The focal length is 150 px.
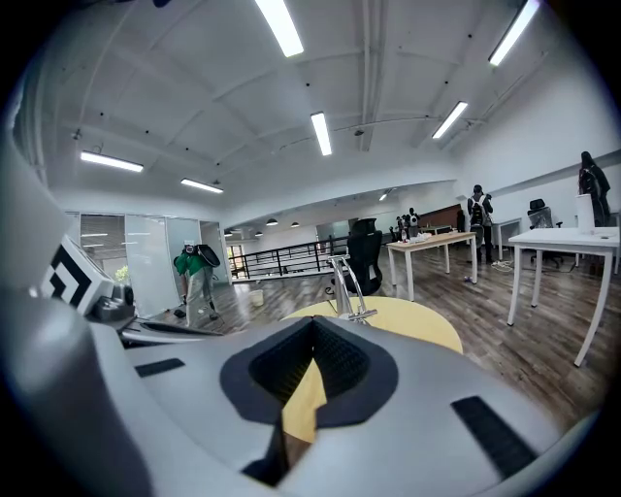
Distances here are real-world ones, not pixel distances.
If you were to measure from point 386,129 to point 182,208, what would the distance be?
6153mm

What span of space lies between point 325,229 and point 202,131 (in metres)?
4.855

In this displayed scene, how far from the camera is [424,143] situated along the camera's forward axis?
3.219 metres

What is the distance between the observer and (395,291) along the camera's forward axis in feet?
6.866

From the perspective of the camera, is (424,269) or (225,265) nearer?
(424,269)

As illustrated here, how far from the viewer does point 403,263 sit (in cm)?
351.6

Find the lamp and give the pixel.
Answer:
(348, 290)

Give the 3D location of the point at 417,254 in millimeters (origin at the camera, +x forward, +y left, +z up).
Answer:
(4066, -3354, -344)

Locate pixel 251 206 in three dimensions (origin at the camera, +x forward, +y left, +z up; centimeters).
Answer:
(484.3, 211.5, 132.5)

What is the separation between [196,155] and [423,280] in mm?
5929

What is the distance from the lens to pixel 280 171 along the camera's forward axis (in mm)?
4440

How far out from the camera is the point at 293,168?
14.210ft

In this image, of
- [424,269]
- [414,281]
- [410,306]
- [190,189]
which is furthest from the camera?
[190,189]

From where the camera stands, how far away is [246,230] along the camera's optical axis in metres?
5.698

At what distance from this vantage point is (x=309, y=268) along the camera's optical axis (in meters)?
4.750

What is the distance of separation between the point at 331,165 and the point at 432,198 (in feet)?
13.244

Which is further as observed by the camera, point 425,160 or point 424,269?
point 425,160

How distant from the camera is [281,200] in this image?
14.908 feet
